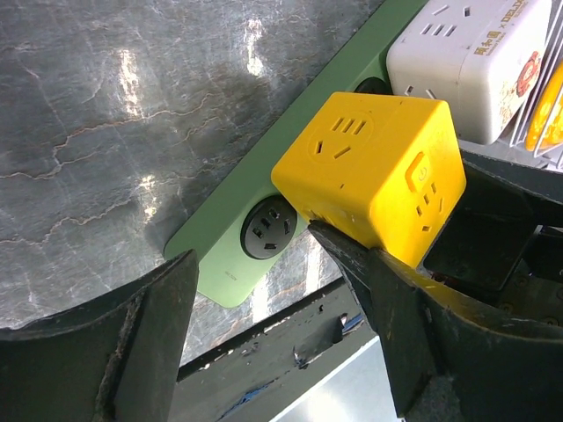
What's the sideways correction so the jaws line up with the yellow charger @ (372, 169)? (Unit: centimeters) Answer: 3.4 centimeters right.
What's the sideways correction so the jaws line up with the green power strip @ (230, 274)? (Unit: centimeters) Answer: 2.7 centimeters left.
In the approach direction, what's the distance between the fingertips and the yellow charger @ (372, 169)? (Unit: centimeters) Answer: ~1.4 centimeters.
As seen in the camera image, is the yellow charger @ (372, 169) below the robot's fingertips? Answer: No.
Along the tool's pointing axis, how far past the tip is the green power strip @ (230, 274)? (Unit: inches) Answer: ~0.3 inches.
